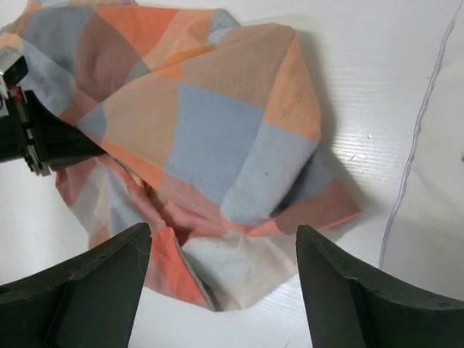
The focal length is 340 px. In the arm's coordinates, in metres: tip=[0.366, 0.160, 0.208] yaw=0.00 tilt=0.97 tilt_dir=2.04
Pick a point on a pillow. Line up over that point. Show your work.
Pillow: at (460, 201)
Where the gripper would land: (336, 204)
Offset right in the picture ≈ 0.089 m
Offset up in the picture ≈ 0.006 m
Picture right, in the arm's axes = (cos(yaw), sin(yaw)) = (cos(0.00), sin(0.00)) = (1.000, 0.000)
Picture up, in the arm's axes = (-sin(yaw), cos(yaw)) = (0.000, 1.000)
Move = offset right × picture right + offset up × picture up = 0.089 × (1.000, 0.000) + 0.006 × (0.000, 1.000) = (0.089, 0.006) m
Target = tip + move = (0.366, 0.160) + (0.089, 0.006) = (0.455, 0.166) m
Distance to move = √(0.089² + 0.006²) = 0.089 m
Already lined up (within 0.02 m)? 0.089 ≥ 0.02, so no
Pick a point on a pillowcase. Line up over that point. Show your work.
Pillowcase: at (202, 114)
Where the gripper would land: (336, 204)
Offset right in the picture ≈ -0.136 m
Offset up in the picture ≈ 0.088 m
Picture right, in the arm's axes = (cos(yaw), sin(yaw)) = (cos(0.00), sin(0.00)) = (1.000, 0.000)
Picture up, in the arm's axes = (-sin(yaw), cos(yaw)) = (0.000, 1.000)
Move = offset right × picture right + offset up × picture up = -0.136 × (1.000, 0.000) + 0.088 × (0.000, 1.000) = (-0.136, 0.088) m
Target = tip + move = (0.366, 0.160) + (-0.136, 0.088) = (0.230, 0.248) m
Distance to move = √((-0.136)² + 0.088²) = 0.162 m
Already lined up (within 0.02 m)? 0.162 ≥ 0.02, so no
